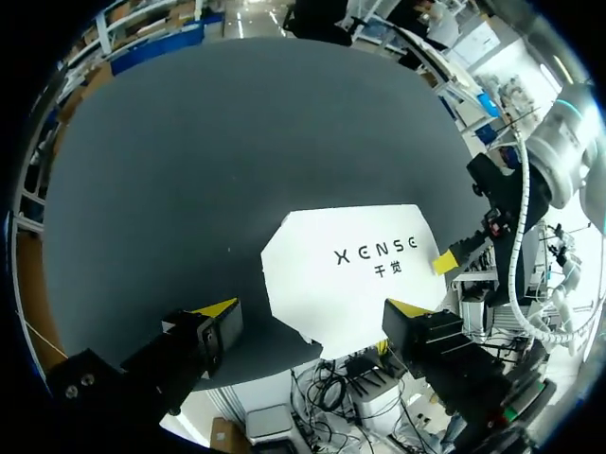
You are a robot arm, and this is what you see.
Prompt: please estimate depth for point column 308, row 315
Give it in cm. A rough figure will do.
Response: Approx. 18 cm

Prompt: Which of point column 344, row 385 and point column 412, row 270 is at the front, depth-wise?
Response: Point column 412, row 270

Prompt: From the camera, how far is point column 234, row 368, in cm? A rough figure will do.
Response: Approx. 19 cm

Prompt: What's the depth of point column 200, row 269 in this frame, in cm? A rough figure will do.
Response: Approx. 21 cm

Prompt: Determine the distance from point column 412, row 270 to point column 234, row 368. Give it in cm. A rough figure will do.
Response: Approx. 26 cm

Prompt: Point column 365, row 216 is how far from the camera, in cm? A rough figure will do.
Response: Approx. 24 cm

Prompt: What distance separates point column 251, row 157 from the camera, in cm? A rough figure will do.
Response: Approx. 25 cm

